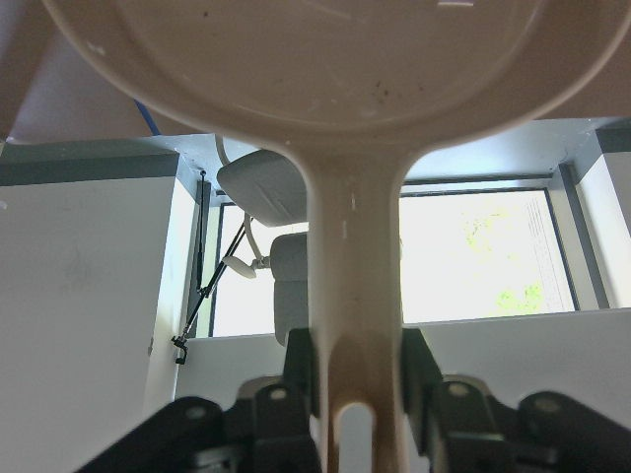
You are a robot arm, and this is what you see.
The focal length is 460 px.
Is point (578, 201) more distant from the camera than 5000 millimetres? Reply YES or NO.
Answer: NO.
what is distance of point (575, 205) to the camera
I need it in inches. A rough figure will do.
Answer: 83 inches.
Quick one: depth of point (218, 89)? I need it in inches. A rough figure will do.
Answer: 8 inches.
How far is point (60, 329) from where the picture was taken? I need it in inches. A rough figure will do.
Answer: 67 inches.
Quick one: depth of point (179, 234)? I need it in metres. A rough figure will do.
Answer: 1.97 metres.
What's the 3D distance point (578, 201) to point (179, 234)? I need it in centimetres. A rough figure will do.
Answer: 180 centimetres.
